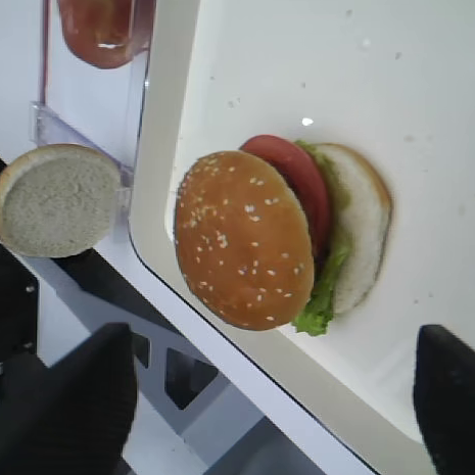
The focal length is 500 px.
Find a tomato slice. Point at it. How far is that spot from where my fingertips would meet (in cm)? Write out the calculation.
Where the fingertips would meet: pixel (274, 362), depth ≈ 11.9 cm
Tomato slice: pixel (300, 173), depth ≈ 22.5 cm
Ahead = object depth − fingertip depth = 22.5 − 11.9 = 10.6 cm
Right of the fingertips ≈ 1.2 cm
Down from the fingertips ≈ -5.6 cm
Distance = √(ahead² + right² + down²) = √(10.6² + 1.2² + (-5.6)²) = 12.0 cm
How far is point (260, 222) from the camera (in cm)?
20.4
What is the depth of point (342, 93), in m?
0.241
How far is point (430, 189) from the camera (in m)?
0.222
